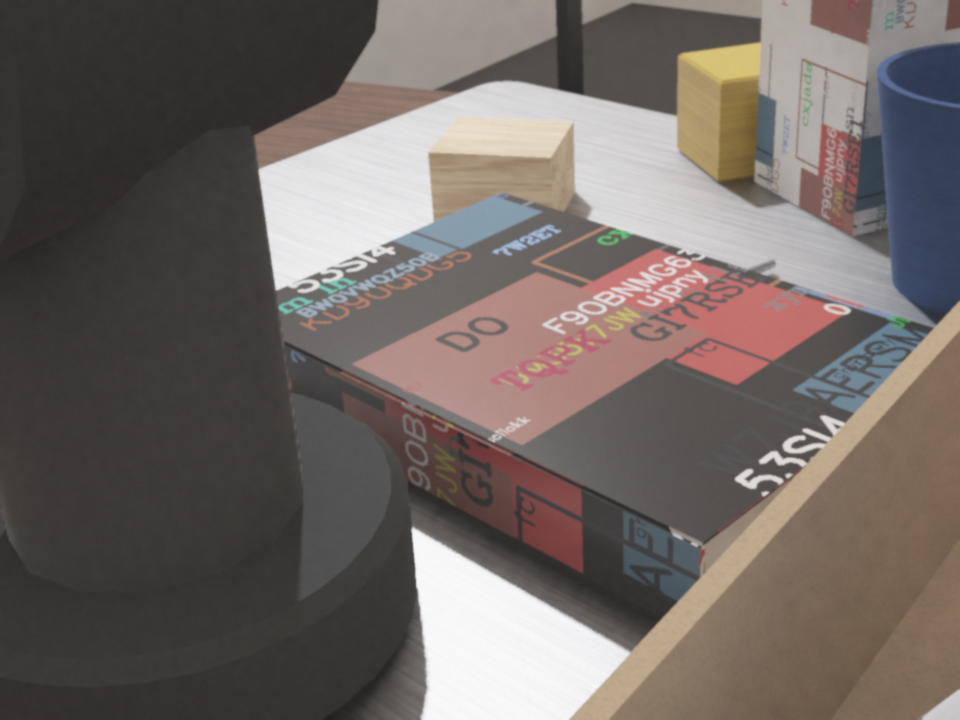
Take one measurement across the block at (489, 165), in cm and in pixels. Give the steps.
True size ≈ 6.4 cm
Edge pixels: (429, 170), (574, 159)
Size in the image = √((574 - 429)² + (170 - 159)²) = 145 px
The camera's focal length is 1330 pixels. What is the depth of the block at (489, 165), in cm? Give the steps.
Depth = focal length × true size / size in the image = 1330 × 6.4 / 145 = 58.7 cm
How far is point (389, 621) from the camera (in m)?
0.32
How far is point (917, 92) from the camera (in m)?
0.48
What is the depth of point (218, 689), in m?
0.28
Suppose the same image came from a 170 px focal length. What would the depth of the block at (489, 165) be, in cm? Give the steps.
Depth = focal length × true size / size in the image = 170 × 6.4 / 145 = 7.5 cm
